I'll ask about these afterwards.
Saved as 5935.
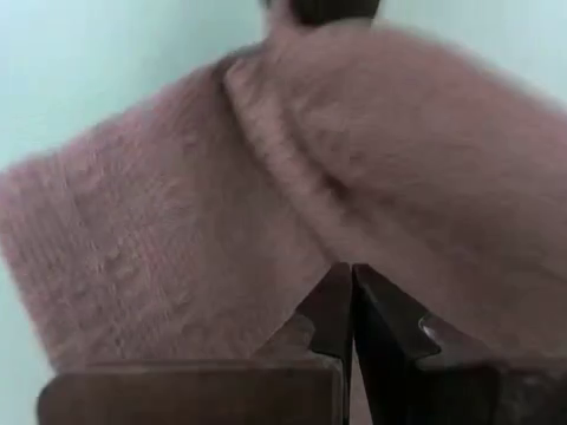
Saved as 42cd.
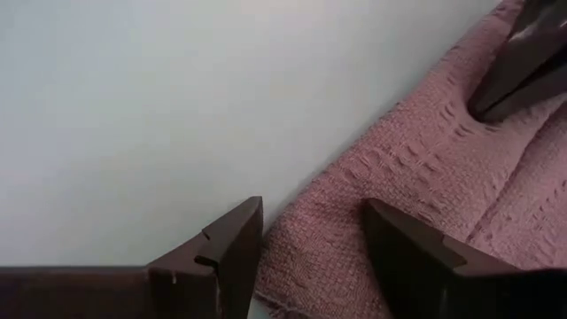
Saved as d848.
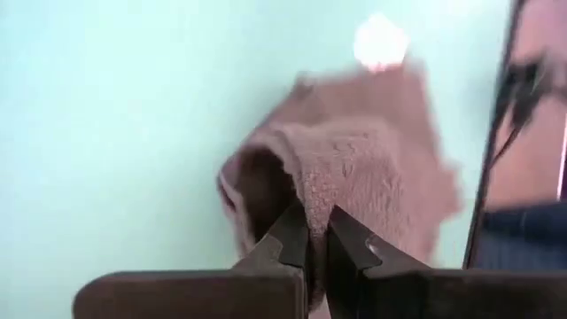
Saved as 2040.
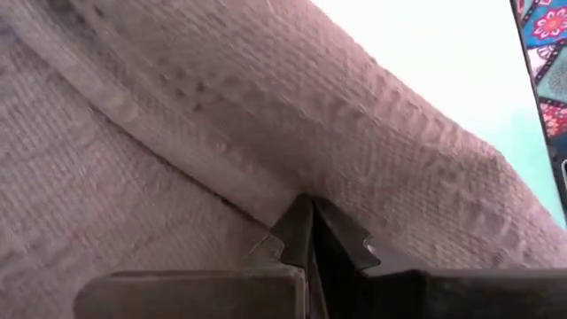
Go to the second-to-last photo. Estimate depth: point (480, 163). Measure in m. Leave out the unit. 0.365
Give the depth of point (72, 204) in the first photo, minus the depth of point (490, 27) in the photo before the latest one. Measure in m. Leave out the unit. -0.251
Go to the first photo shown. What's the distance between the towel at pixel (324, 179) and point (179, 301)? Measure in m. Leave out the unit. 0.069
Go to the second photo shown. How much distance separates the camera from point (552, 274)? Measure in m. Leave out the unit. 0.038
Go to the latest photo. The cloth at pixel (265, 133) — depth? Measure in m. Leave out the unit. 0.106
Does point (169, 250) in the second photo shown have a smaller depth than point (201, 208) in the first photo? Yes.
